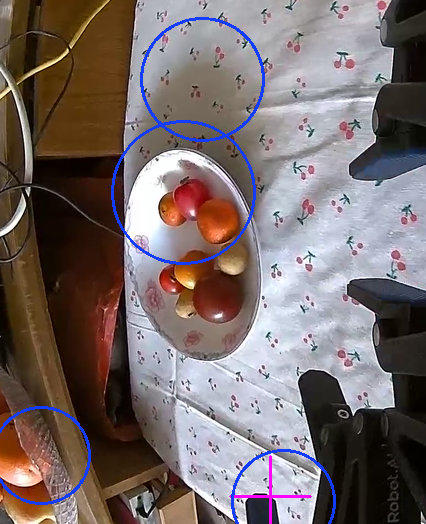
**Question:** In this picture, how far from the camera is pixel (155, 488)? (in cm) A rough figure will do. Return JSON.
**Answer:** {"value_cm": 51}

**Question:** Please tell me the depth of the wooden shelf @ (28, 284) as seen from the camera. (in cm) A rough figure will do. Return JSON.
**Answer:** {"value_cm": 37}

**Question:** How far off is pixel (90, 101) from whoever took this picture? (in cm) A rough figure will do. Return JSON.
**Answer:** {"value_cm": 39}

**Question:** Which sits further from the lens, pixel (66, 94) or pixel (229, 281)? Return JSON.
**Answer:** {"value": "pixel (66, 94)"}

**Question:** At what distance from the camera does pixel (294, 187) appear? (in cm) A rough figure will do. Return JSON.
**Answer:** {"value_cm": 29}

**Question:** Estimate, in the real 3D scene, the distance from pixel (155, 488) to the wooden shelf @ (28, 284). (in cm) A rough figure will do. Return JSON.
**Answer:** {"value_cm": 33}

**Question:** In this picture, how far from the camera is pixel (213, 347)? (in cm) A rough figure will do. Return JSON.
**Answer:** {"value_cm": 36}

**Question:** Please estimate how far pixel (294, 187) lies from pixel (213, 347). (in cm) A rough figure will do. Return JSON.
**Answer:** {"value_cm": 16}

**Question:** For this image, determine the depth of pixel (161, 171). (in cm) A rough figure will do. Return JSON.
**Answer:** {"value_cm": 36}

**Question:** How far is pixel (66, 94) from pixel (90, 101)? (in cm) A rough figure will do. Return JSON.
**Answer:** {"value_cm": 3}

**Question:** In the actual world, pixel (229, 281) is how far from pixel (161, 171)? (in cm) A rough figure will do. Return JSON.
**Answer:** {"value_cm": 12}

